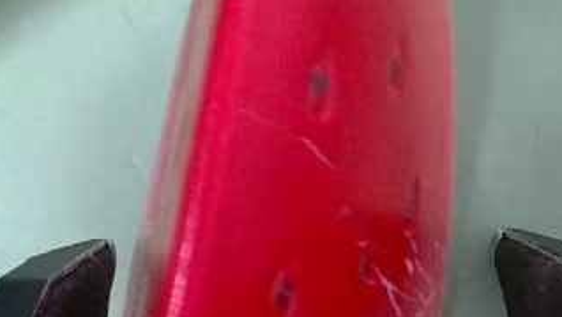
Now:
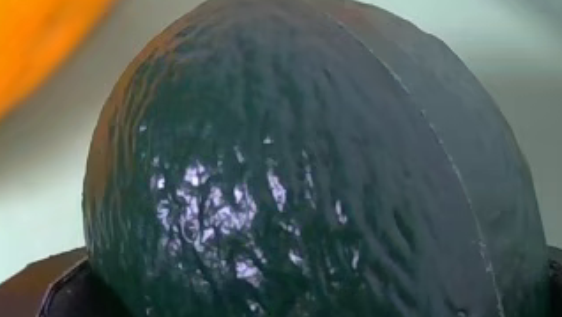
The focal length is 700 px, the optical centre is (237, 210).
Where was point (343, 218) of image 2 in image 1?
out of view
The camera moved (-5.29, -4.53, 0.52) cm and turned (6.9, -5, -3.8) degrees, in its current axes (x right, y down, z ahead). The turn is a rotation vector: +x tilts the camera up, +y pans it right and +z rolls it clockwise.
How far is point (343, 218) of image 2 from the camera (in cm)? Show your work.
Same point in image 1: out of view, so can't triangulate
Estimated depth ≈ 6.8 cm
